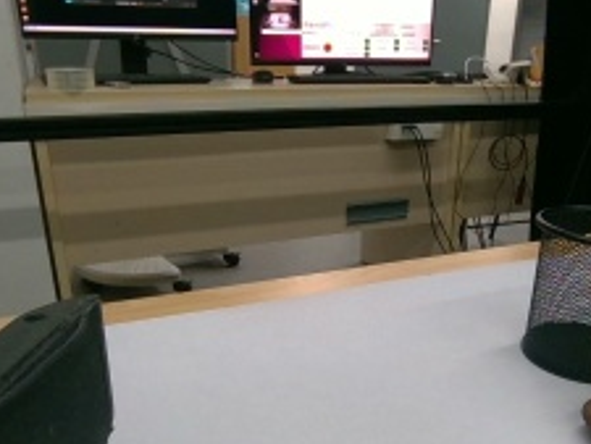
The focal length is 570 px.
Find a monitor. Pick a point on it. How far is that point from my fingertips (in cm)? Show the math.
Where the fingertips would meet: pixel (365, 318), depth ≈ 11.4 cm
Monitor: pixel (340, 17), depth ≈ 179.1 cm
Forward = object depth - fingertip depth = 179.1 - 11.4 = 167.7 cm
Right of the fingertips ≈ 6.3 cm
Down from the fingertips ≈ -83.8 cm
Distance = √(forward² + right² + down²) = √(167.7² + 6.3² + (-83.8)²) = 187.6 cm
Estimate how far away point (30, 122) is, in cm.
101.0
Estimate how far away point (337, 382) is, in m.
0.375
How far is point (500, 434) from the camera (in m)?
0.323
